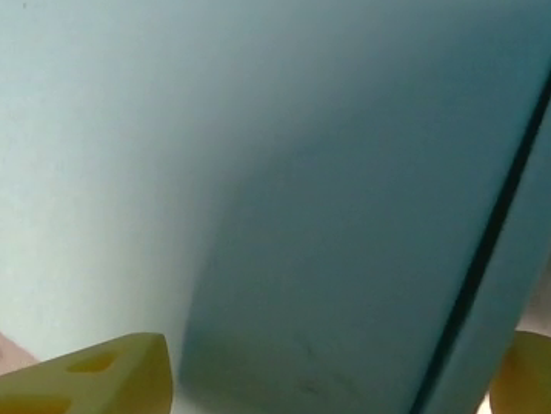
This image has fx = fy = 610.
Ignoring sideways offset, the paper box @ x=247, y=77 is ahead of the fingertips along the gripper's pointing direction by 1.2 cm.
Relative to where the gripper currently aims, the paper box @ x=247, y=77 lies 1.2 cm to the left and 4.2 cm up.
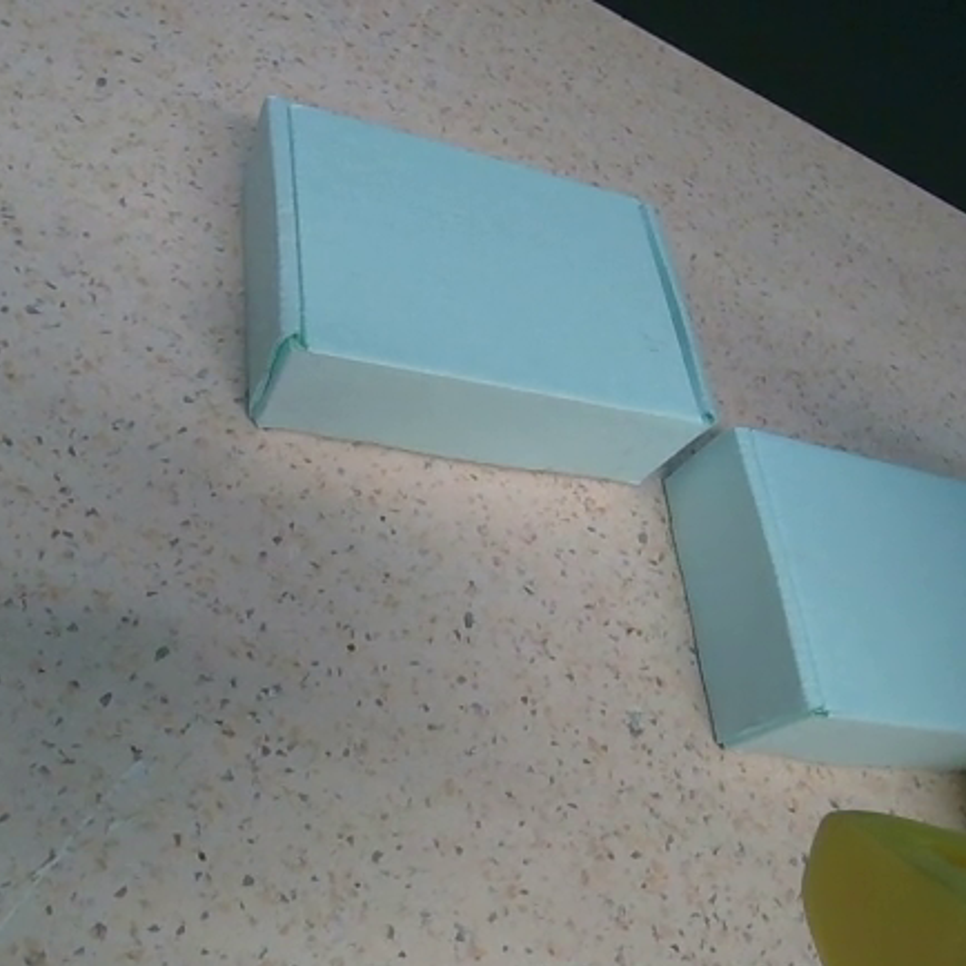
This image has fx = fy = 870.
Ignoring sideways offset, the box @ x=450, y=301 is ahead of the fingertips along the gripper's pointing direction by 20.5 cm.
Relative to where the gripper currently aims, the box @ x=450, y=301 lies 2.1 cm to the right and 1.5 cm up.
